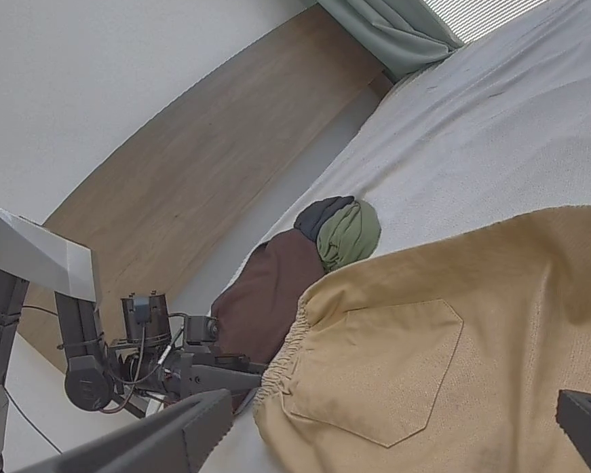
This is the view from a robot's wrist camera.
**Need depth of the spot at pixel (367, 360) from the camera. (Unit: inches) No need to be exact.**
11

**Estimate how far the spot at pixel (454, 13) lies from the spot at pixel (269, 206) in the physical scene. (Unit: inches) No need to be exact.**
37

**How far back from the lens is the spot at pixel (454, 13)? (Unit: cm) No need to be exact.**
102

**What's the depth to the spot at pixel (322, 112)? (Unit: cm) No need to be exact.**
121

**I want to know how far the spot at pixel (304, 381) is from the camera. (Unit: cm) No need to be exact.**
31

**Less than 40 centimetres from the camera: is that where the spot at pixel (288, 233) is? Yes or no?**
no

